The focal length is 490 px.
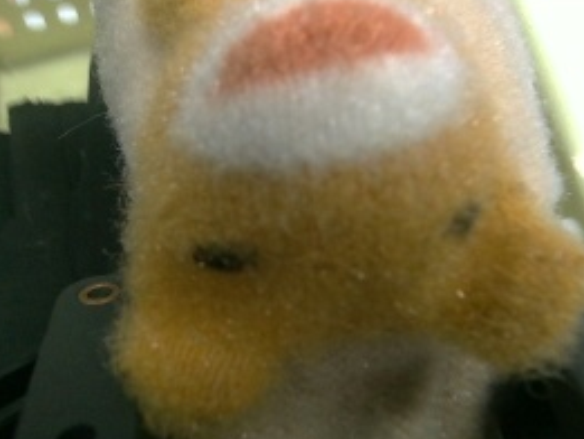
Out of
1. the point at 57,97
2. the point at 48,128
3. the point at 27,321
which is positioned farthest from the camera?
the point at 57,97

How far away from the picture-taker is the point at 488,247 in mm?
59

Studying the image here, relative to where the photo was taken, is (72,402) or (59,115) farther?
(59,115)

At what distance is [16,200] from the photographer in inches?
6.89

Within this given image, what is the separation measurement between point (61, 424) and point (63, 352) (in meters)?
0.01

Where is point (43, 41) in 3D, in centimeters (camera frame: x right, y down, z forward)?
(-11.6, -8.3, 22.3)

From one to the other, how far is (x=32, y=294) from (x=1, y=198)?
41 mm

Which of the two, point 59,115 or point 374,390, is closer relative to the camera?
point 374,390

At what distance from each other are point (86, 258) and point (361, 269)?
0.14 meters

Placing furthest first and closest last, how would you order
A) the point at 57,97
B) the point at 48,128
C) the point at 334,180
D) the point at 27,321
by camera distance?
1. the point at 57,97
2. the point at 48,128
3. the point at 27,321
4. the point at 334,180

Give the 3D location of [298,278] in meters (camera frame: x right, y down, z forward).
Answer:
(0.001, 0.007, 0.056)

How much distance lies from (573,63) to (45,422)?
0.877 ft

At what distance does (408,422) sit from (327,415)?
0.01 m

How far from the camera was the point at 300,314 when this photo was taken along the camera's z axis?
0.06 meters

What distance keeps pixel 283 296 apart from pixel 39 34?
0.22 metres

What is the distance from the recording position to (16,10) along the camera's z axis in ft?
0.68

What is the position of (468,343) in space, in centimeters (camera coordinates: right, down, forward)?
(2.3, 1.6, 6.2)

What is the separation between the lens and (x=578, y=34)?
0.806ft

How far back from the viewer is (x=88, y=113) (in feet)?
0.62

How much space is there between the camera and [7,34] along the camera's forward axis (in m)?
0.22

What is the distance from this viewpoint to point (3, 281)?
16.9 centimetres

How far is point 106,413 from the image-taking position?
0.06 m

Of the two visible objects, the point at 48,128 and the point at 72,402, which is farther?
the point at 48,128
